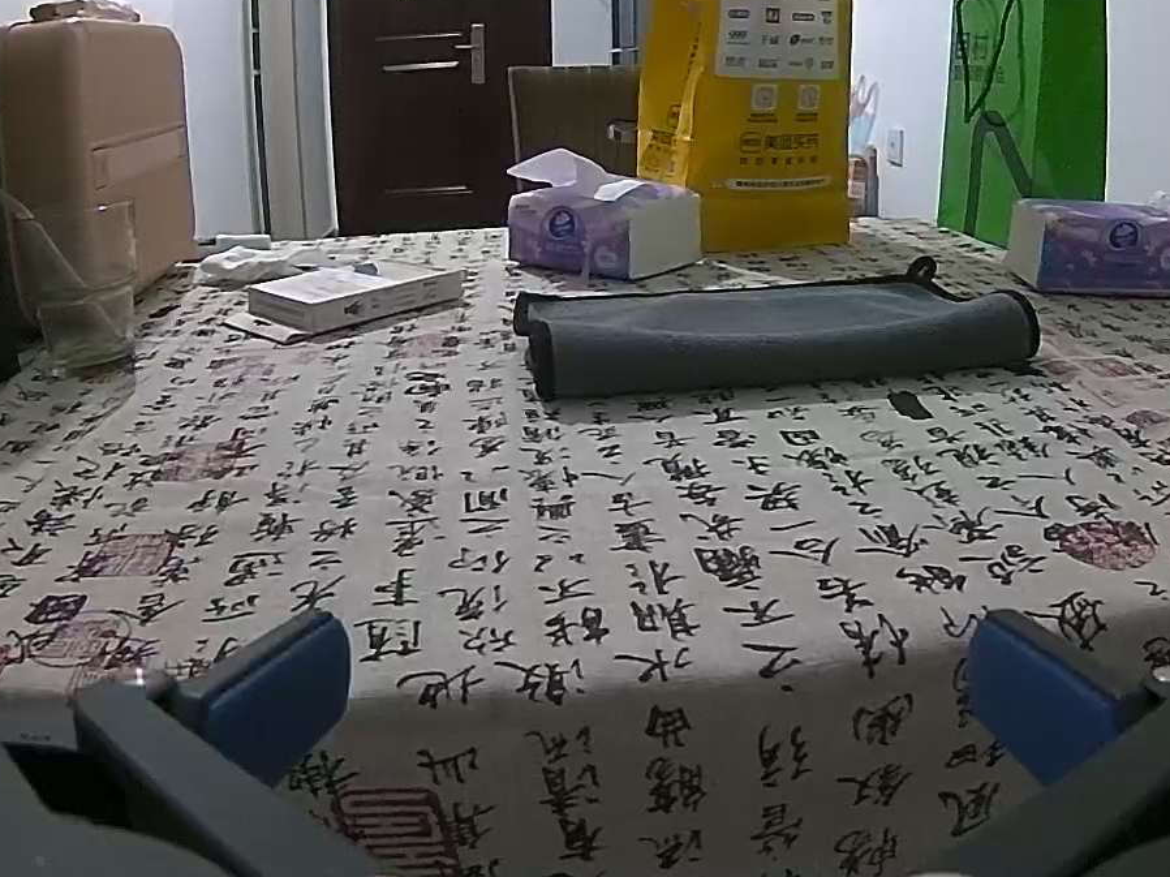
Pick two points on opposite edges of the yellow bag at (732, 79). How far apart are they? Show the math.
Real span ≈ 19.3 cm
Endpoints: (641, 78), (850, 82)
Span in pixels = √((850 − 641)² + (82 − 78)²) = 209 px
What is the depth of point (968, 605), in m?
0.304
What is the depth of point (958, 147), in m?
0.972
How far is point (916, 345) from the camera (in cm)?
52.8
